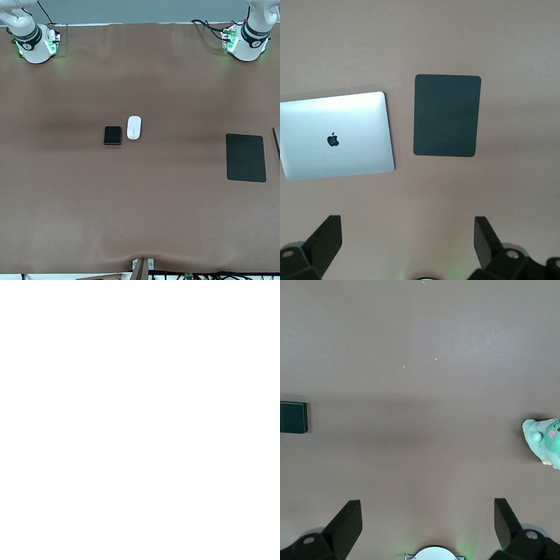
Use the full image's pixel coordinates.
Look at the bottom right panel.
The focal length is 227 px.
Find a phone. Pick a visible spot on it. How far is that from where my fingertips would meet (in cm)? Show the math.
Where the fingertips would meet: pixel (428, 503), depth ~ 16.4 cm
Phone: pixel (292, 416), depth ~ 58.6 cm
Ahead = object depth - fingertip depth = 58.6 - 16.4 = 42.2 cm
Right of the fingertips ~ -38.5 cm
Down from the fingertips ~ -7.1 cm
Total distance = sqrt(ahead**2 + right**2 + down**2) = sqrt(42.2**2 + (-38.5)**2 + (-7.1)**2) = 57.6 cm
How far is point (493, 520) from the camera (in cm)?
68.3
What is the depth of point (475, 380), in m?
0.59
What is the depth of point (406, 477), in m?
0.65
